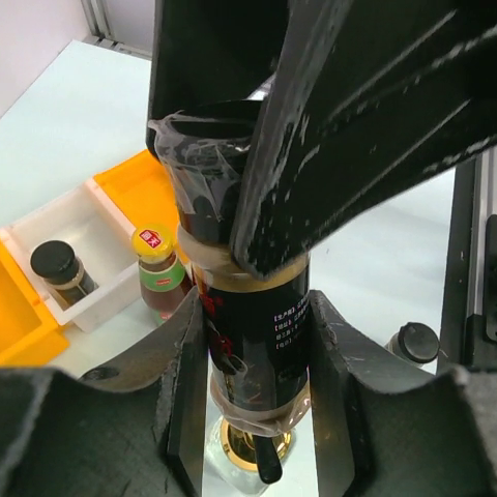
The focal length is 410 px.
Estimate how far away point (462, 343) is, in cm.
51.3
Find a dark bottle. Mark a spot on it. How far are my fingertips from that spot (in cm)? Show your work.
Where the fingertips would meet: pixel (262, 299), depth ~ 14.9 cm
Dark bottle: pixel (53, 261), depth ~ 39.7 cm
Ahead = object depth - fingertip depth = 39.7 - 14.9 = 24.8 cm
Right of the fingertips ~ -21.0 cm
Down from the fingertips ~ -0.8 cm
Distance = sqrt(ahead**2 + right**2 + down**2) = sqrt(24.8**2 + (-21.0)**2 + (-0.8)**2) = 32.5 cm
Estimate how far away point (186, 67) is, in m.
0.137
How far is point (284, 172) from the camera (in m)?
0.080
